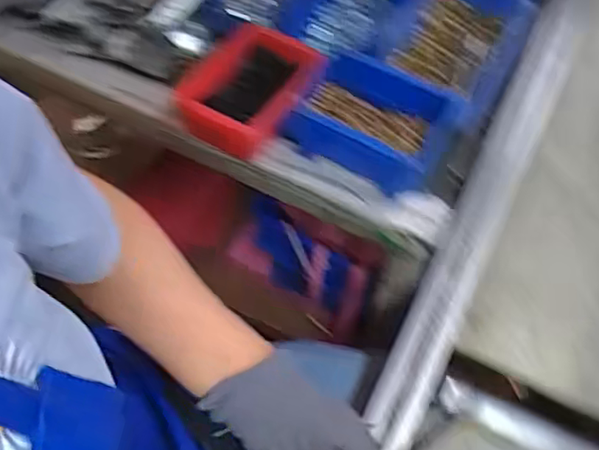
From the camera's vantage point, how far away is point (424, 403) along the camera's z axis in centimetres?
50.7

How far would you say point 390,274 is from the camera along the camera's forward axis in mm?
617

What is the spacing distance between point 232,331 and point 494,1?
496mm

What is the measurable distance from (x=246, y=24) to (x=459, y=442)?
1.645 ft

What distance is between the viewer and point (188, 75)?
68.0 centimetres

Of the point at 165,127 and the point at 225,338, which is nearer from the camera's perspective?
the point at 225,338

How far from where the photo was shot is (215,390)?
39.7 centimetres

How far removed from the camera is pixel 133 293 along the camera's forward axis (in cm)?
42.0

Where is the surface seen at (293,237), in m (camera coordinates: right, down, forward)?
(-0.007, 0.015, 0.745)

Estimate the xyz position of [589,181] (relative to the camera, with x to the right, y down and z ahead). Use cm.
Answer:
(32.8, -5.0, 65.1)

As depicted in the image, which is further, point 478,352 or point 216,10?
point 216,10

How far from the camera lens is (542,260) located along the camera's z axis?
59.9 cm

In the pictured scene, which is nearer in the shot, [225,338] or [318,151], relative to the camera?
[225,338]

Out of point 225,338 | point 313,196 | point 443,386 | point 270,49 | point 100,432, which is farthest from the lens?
point 270,49

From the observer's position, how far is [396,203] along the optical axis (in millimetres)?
580

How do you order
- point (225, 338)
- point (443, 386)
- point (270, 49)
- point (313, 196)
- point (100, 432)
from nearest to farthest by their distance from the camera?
1. point (100, 432)
2. point (225, 338)
3. point (443, 386)
4. point (313, 196)
5. point (270, 49)

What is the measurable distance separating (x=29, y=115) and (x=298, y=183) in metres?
0.357

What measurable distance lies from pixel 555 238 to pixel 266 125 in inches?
13.02

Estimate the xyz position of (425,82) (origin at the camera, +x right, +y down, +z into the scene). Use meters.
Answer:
(0.124, -0.140, 0.573)

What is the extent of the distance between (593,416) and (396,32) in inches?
17.17

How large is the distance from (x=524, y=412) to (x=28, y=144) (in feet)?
1.483

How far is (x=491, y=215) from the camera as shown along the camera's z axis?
0.614 m

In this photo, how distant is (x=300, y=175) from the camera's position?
1.969ft
